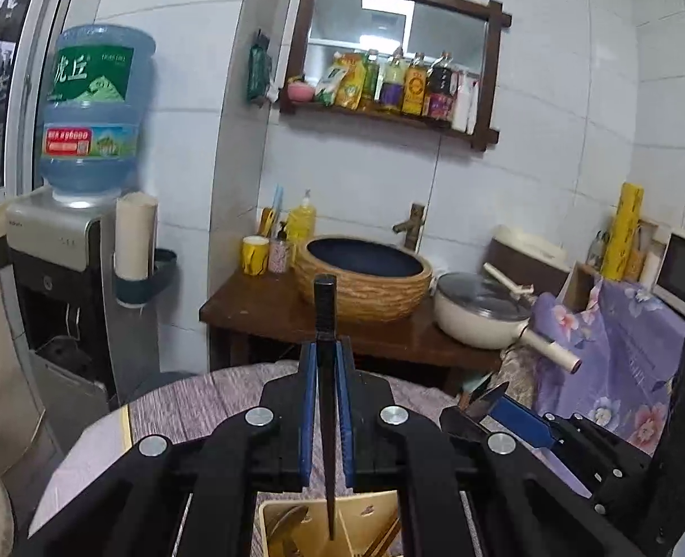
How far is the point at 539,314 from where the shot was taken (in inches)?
33.00

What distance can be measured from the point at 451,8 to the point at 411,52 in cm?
24.3

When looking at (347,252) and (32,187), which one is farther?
(347,252)

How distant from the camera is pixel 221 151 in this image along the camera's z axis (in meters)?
0.773

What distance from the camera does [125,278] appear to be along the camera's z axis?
0.627 metres

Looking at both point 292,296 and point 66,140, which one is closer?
point 66,140

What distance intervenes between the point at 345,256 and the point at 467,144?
578 mm

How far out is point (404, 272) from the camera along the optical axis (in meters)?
1.031

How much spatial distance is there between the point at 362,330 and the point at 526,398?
503mm

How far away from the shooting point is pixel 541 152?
1.066 metres

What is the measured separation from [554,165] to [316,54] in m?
0.958

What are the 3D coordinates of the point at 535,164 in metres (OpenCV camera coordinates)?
(0.718, -0.406, 1.083)

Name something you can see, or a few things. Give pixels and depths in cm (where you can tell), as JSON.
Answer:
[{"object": "water dispenser", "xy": [71, 243]}, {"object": "black chopstick", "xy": [326, 327], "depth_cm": 12.9}]

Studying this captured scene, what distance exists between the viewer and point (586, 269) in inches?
44.66

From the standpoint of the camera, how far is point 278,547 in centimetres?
23.0

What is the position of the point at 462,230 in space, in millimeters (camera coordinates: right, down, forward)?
(433, -167, 1183)

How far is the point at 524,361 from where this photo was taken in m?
0.830

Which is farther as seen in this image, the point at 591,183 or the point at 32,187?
the point at 591,183
